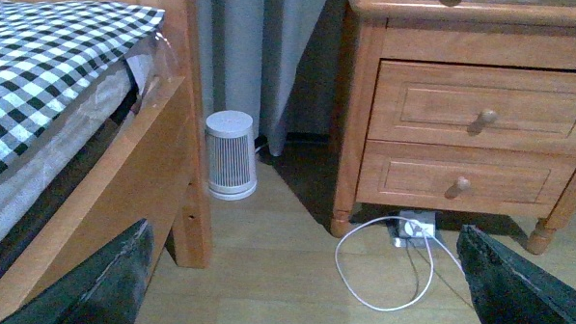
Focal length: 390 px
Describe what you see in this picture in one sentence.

Between a wooden-framed bed and a wooden chest of drawers, a ridged grey bin stands by a blue-grey curtain and a white cable lies looped on the floor, with the dark gripper fingers at the lower edges.

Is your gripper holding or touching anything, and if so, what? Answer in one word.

Nothing

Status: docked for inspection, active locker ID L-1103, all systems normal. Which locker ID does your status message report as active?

The active locker ID is L-1103.

How far is the black-and-white checked cover seen at (30, 64) beyond where the jaws currently end, along the gripper axis (centimetres)? Round it. Answer in JSON.

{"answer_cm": 20}

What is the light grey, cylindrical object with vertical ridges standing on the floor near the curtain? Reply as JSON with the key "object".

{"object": "bin"}

Relative to my fingertips, how far to the side is the black-and-white checked cover seen at (30, 64) (centimetres)? Round it. Answer in JSON. Count right as positive.

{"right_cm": -19}

